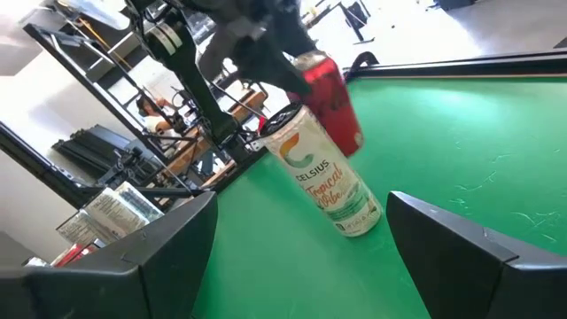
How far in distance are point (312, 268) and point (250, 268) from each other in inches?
4.66

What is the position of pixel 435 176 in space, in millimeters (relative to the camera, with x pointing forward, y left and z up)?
(327, -174, -18)

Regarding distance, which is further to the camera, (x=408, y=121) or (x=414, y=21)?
(x=414, y=21)

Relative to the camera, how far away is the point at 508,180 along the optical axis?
264mm

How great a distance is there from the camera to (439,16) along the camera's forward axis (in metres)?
2.96

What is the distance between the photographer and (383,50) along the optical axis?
3287 mm

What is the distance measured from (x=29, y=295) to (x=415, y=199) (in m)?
0.10

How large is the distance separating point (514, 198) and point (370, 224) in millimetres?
133

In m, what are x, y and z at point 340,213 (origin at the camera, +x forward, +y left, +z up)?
(0.315, -0.063, -0.058)

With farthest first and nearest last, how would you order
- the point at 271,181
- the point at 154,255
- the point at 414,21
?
the point at 414,21
the point at 271,181
the point at 154,255

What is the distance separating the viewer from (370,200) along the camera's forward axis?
1.050 ft

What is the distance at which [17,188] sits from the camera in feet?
7.56

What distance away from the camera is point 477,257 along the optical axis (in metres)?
0.07

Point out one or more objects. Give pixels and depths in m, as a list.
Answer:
- red can [330, 91]: 0.303 m
- white can [323, 184]: 0.294 m

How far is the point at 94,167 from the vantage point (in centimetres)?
255.7

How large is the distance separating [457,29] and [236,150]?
2599mm

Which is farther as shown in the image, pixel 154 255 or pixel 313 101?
pixel 313 101

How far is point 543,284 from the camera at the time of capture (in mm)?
50
